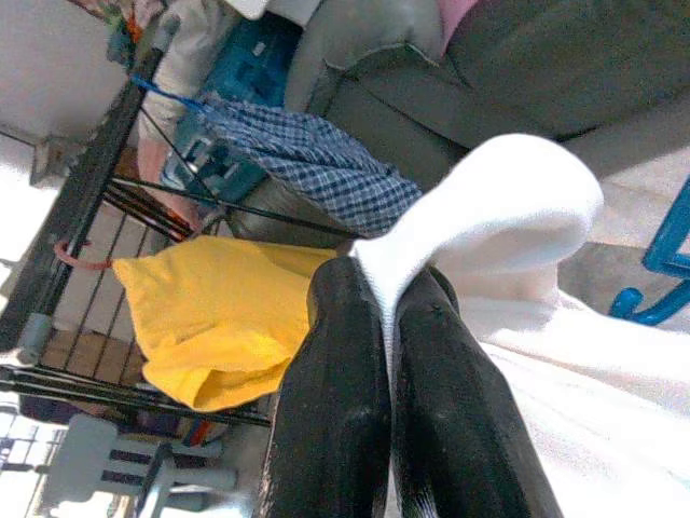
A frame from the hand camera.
Locate any cloth and estimate the distance from the camera (inches).
(506, 217), 3.2 inches
depth from camera for the point at (386, 480)
2.5 inches
Along the viewing direction, how far away is the point at (289, 166)?
21.4 inches
